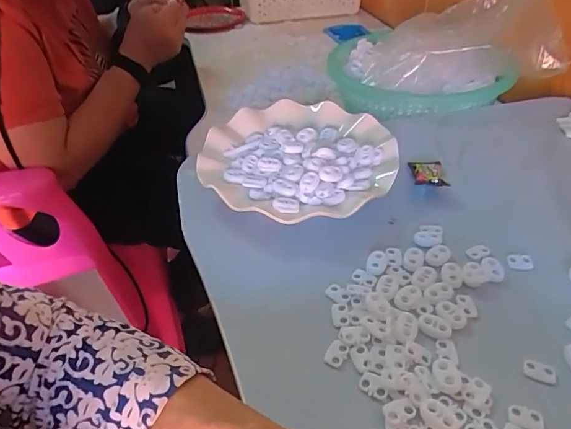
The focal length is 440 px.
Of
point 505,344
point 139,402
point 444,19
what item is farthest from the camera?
point 444,19

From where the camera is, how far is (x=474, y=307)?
0.309 m

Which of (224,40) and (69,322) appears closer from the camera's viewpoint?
(69,322)

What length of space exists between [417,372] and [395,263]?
0.300 feet

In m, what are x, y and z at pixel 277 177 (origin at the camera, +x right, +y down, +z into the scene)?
(-0.007, -0.033, 0.393)

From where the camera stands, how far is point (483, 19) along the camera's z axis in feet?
1.848

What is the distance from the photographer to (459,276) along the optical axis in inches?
12.78

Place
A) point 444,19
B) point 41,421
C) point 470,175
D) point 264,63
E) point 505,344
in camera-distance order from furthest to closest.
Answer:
1. point 264,63
2. point 444,19
3. point 470,175
4. point 505,344
5. point 41,421

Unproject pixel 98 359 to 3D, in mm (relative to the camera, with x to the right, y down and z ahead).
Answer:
(-106, 82, 250)

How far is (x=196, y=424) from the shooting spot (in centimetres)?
21.3

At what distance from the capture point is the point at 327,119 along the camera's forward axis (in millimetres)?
494

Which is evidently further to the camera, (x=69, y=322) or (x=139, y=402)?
(x=69, y=322)

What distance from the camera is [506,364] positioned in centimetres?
27.8

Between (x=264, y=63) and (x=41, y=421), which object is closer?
(x=41, y=421)

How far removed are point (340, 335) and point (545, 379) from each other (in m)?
0.127

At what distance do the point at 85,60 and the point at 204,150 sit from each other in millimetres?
430

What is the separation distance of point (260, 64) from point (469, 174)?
2.322 ft

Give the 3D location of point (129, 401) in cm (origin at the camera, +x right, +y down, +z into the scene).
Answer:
(-8.1, 9.8, 22.9)

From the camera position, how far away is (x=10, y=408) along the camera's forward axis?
250 mm

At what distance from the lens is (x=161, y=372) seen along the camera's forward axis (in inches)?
9.42

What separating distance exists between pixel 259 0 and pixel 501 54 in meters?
0.787

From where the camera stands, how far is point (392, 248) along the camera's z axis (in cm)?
35.0

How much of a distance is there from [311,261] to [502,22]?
419 millimetres
